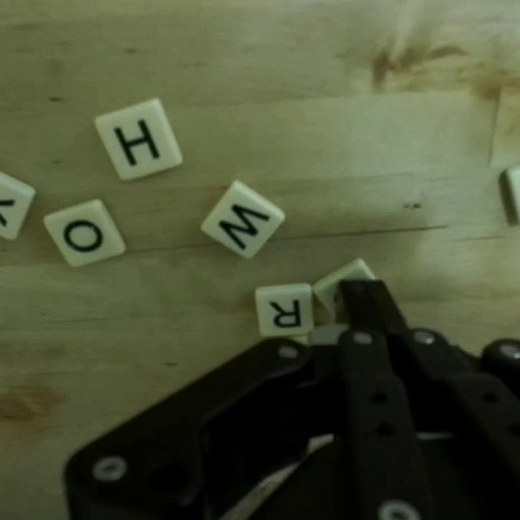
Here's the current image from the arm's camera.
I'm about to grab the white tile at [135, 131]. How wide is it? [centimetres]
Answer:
1.9
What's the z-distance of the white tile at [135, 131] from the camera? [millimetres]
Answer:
143
